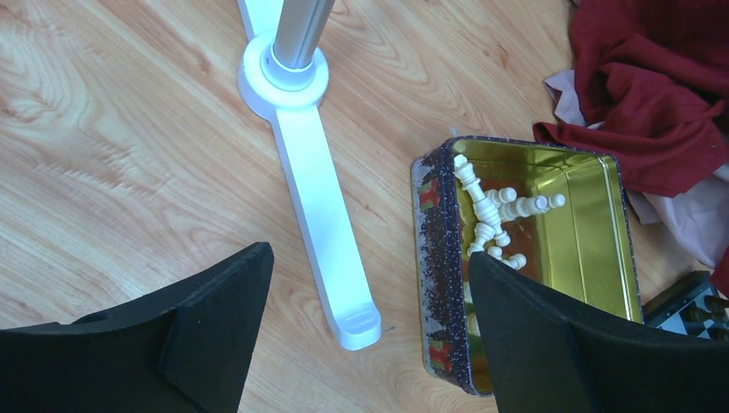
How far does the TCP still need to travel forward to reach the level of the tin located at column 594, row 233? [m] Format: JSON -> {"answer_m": 0.118}
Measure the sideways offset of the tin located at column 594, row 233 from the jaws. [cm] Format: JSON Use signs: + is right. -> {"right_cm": 19.9}
